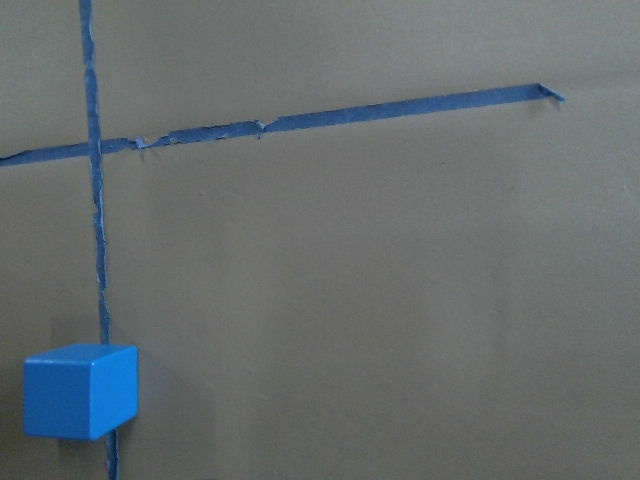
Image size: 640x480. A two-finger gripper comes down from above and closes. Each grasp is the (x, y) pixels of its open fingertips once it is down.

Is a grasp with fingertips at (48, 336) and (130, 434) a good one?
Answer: Yes

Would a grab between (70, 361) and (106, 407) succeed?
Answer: No

